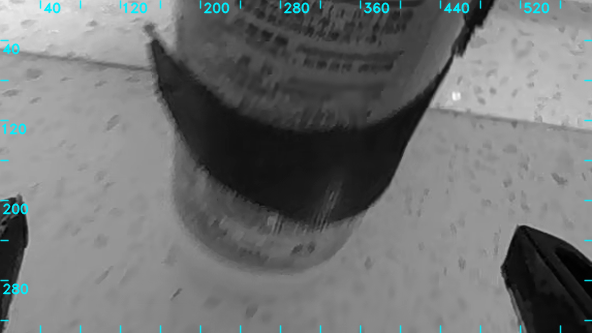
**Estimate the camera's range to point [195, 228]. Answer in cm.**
Around 19.0cm

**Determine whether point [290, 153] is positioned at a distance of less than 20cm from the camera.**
Yes

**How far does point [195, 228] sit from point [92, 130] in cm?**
Around 6.7cm

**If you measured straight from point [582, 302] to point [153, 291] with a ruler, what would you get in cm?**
Around 13.5cm

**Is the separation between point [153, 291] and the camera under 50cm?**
Yes

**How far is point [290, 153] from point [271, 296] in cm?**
Around 7.1cm

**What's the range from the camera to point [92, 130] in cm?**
Around 23.2cm

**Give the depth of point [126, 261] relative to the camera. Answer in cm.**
Around 20.7cm

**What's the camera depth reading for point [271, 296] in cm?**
Around 20.6cm

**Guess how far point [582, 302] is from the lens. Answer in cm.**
Around 9.8cm

